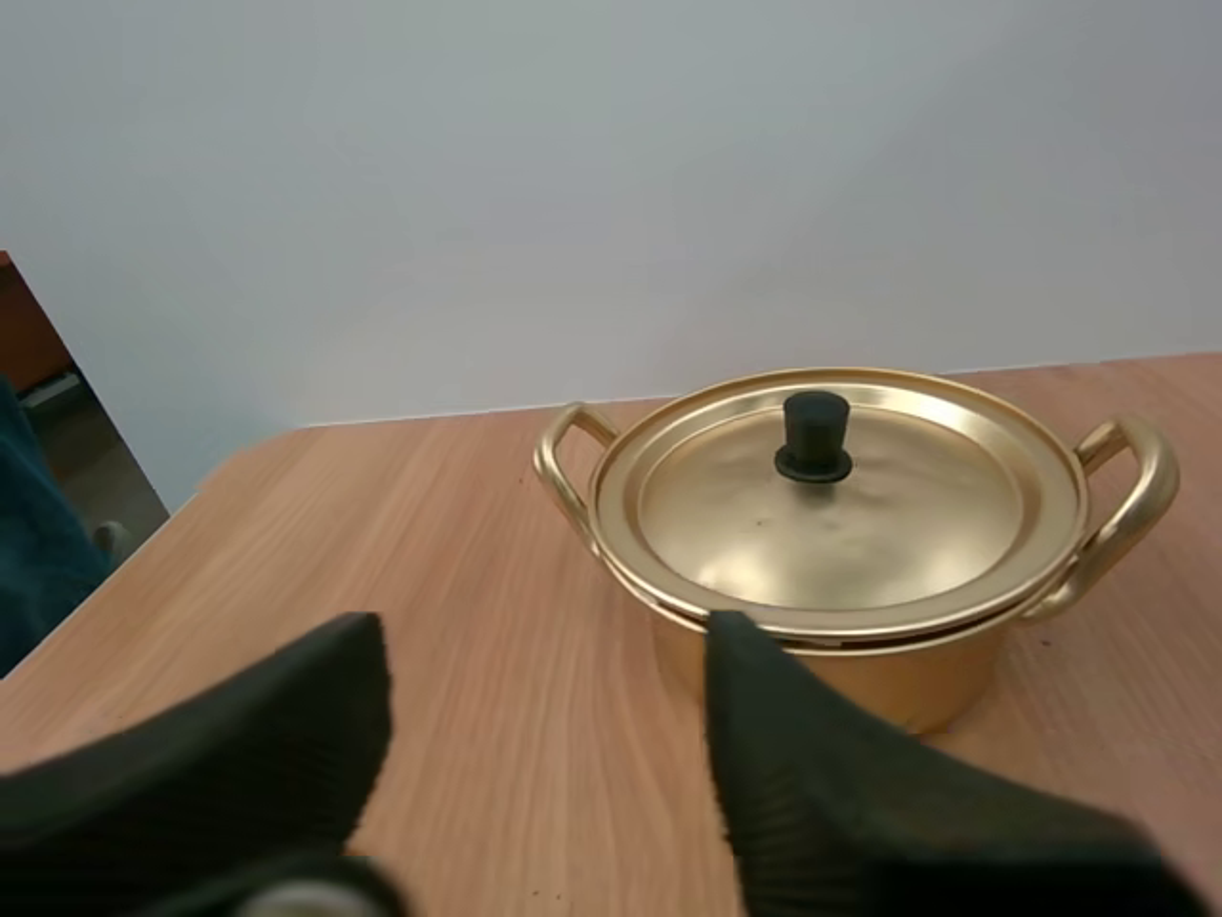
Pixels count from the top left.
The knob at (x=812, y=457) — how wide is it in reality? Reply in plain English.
Around 0.020m across.
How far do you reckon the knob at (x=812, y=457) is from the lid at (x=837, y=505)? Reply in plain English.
Around 0.020m, point to point.
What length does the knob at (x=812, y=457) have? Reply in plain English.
About 0.031m.
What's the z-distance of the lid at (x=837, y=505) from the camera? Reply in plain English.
The camera is 0.245m from the lid at (x=837, y=505).
